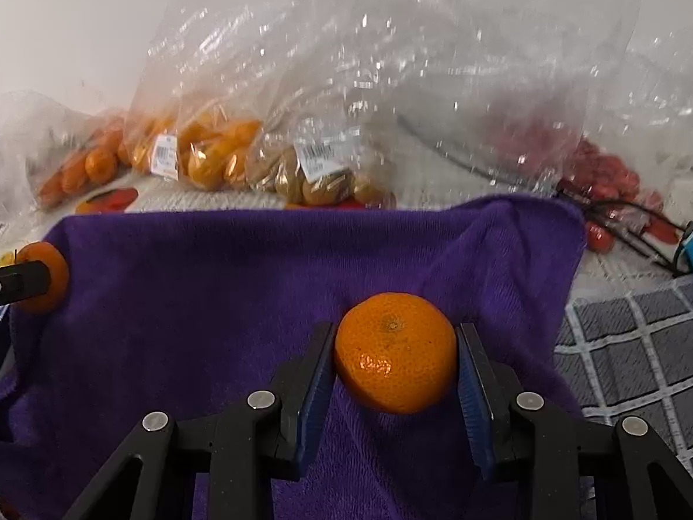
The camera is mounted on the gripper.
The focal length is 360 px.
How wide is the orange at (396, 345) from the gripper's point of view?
Roughly 3.6 cm
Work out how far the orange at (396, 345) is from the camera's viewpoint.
Roughly 10.0 cm
